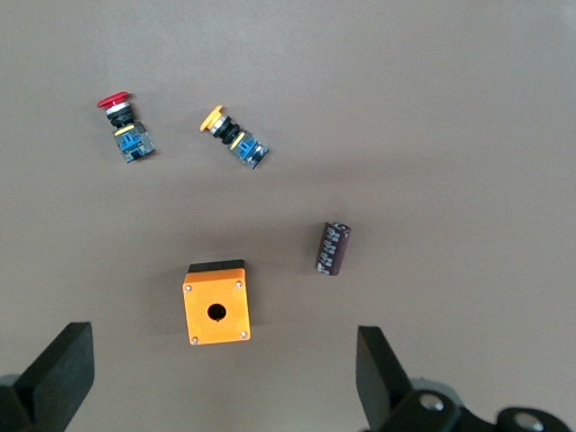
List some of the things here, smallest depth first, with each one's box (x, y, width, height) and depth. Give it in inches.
1. yellow push button switch: [183, 260, 67, 85], 20.4 in
2. black cylindrical capacitor: [317, 221, 34, 55], 21.6 in

